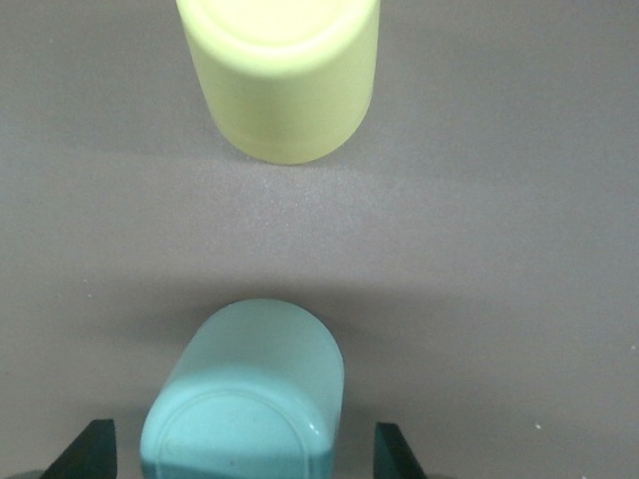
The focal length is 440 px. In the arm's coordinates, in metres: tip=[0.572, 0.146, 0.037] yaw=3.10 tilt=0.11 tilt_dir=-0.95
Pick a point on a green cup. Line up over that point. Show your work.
Green cup: at (244, 413)
Going straight down, the gripper lands at: (249, 434)
Offset right in the picture ~ 0.004 m
Offset up in the picture ~ 0.022 m
Picture right, in the arm's axes = (cos(yaw), sin(yaw)) = (cos(3.10), sin(3.10)) = (-0.999, 0.042)
Picture up, in the arm's axes = (-sin(yaw), cos(yaw)) = (-0.042, -0.999)
Move = offset right * picture right + offset up * picture up = 0.004 * (-0.999, 0.042) + 0.022 * (-0.042, -0.999) = (-0.005, -0.022) m
Target = tip + move = (0.572, 0.146) + (-0.005, -0.022) = (0.567, 0.124) m
Distance to move = sqrt((-0.005)**2 + (-0.022)**2) = 0.023 m
Lined up before the move (within 0.02 m)? 0.023 >= 0.02, so no
